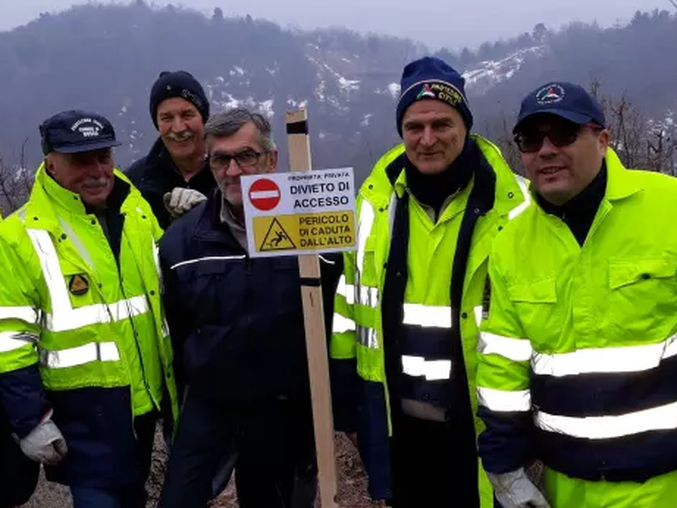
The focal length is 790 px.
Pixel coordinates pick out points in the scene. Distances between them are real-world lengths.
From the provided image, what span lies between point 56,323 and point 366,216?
55.0 inches

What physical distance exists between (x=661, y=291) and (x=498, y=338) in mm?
554

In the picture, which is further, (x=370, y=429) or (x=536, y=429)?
(x=370, y=429)

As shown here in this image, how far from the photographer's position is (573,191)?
2671 millimetres

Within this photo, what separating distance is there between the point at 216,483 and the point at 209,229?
1.20 meters

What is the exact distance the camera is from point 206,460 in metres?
3.55

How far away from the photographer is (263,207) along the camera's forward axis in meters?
3.10

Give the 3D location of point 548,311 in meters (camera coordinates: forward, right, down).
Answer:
(2.66, 0.70, 0.19)

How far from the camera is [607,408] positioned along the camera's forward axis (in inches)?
98.9

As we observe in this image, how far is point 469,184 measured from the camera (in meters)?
3.18

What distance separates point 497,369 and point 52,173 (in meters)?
2.10

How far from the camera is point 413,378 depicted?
323cm

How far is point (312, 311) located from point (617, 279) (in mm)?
1168

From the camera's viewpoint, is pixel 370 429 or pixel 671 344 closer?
pixel 671 344

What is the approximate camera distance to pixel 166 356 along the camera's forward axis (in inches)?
144

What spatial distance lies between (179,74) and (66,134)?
3.99 feet

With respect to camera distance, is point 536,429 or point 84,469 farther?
point 84,469

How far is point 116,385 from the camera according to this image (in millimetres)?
3413

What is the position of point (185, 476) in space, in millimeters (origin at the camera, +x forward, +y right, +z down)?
(3507, -688, 1002)

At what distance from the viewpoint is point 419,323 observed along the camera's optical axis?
320 cm

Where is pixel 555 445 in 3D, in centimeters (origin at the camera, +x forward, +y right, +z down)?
(265, 73, 64)
